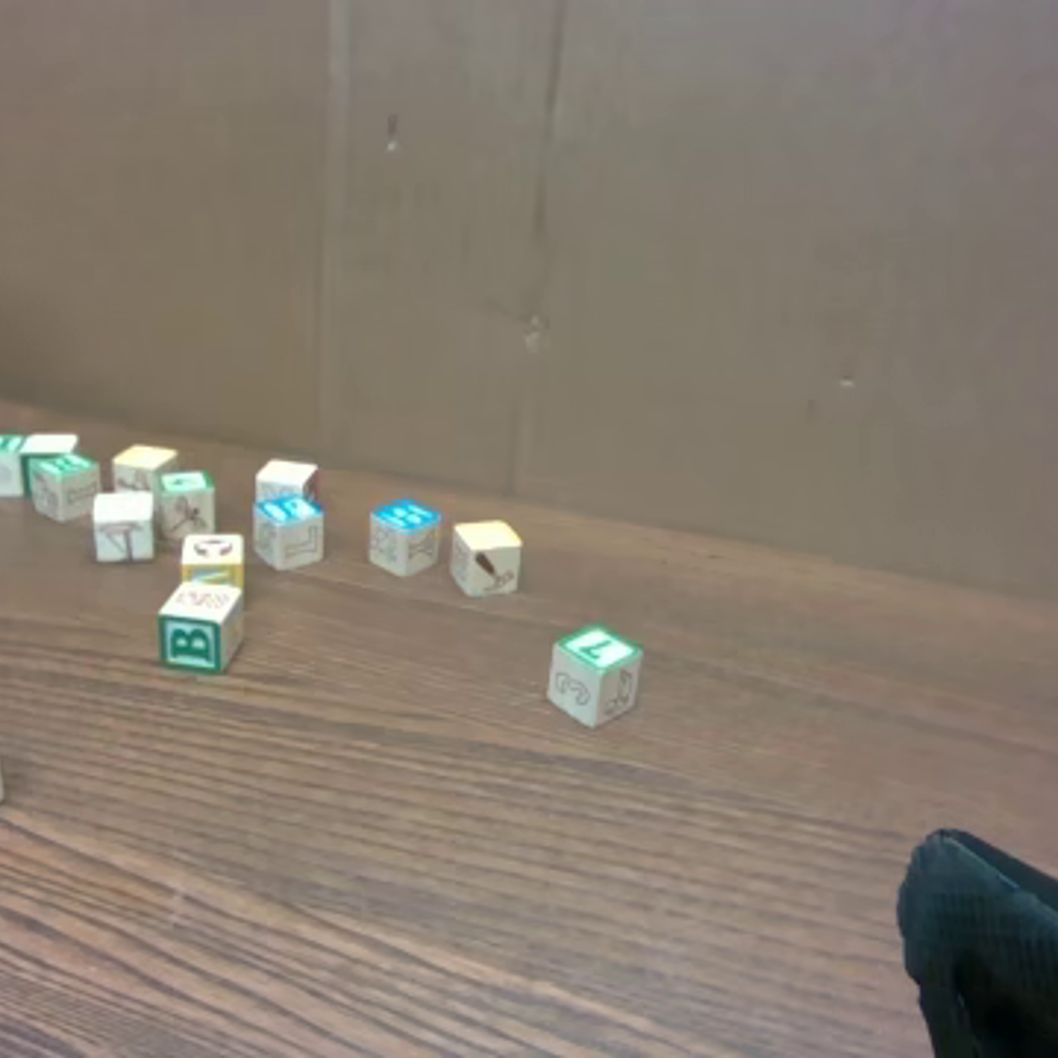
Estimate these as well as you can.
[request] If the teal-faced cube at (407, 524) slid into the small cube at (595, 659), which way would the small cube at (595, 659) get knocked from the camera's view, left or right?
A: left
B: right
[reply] B
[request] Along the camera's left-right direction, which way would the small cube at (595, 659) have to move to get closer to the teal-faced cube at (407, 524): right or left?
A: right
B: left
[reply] B
